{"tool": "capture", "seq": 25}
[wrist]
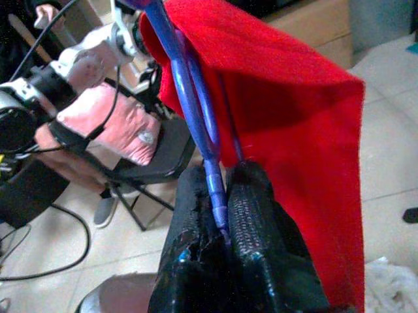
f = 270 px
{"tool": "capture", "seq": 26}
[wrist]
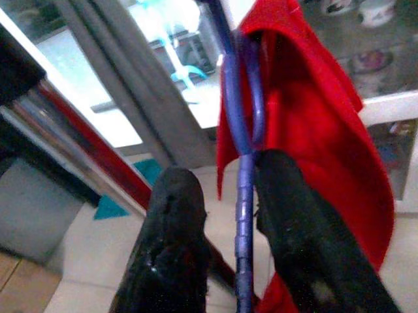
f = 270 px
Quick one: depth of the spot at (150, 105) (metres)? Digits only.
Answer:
0.893
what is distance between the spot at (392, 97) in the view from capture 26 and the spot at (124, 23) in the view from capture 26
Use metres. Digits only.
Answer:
0.671
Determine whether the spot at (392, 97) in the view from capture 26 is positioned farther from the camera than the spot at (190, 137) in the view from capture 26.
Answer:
Nope.
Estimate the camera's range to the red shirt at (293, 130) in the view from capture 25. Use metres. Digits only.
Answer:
0.141
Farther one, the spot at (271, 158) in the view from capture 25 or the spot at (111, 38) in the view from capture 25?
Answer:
spot at (111, 38) in the view from capture 25
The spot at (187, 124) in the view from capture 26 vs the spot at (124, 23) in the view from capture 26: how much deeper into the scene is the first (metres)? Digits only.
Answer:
0.234
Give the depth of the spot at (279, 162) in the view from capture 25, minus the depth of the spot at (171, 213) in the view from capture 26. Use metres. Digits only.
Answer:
0.066
